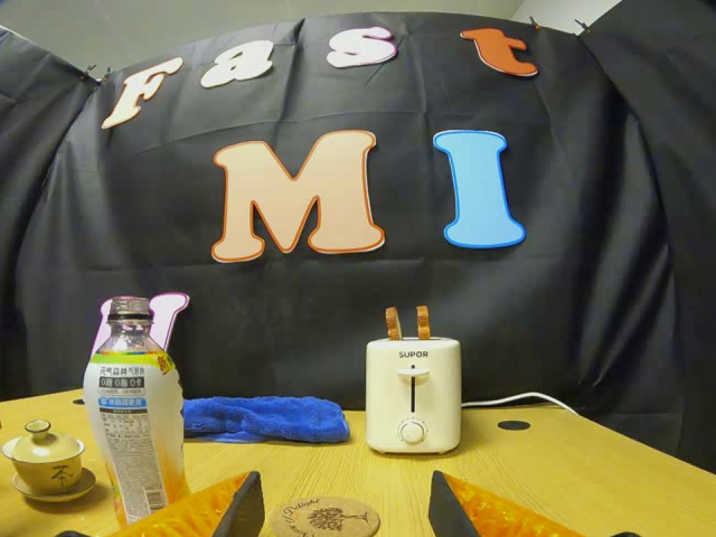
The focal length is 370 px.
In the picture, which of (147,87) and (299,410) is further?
(147,87)

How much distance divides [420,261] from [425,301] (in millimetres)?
93

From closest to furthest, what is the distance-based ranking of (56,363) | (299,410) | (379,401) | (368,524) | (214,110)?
1. (368,524)
2. (379,401)
3. (299,410)
4. (56,363)
5. (214,110)

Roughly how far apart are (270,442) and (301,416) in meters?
0.07

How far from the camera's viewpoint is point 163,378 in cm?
17.9

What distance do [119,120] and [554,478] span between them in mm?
1541

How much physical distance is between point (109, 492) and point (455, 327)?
648 millimetres

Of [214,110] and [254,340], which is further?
[214,110]

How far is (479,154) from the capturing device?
737 millimetres

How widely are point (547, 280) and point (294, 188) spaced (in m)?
0.59

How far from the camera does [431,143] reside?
0.76 meters

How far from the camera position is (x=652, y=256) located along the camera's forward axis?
58.9cm

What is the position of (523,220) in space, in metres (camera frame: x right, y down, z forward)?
(0.342, -0.123, 0.692)

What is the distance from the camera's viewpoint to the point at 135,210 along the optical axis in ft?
2.73

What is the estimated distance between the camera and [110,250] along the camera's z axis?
803 mm

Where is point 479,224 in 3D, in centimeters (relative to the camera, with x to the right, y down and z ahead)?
(24.8, -10.9, 70.8)

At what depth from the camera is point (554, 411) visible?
0.58 meters

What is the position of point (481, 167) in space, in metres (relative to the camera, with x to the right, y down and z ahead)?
(0.267, -0.259, 0.731)

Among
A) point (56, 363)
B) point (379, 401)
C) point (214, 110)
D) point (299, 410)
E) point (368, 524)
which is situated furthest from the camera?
point (214, 110)

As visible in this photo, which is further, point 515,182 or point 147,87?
point 147,87

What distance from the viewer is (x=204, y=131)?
875 mm

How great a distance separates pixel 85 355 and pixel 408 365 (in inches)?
32.79

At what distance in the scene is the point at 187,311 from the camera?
29.77 inches
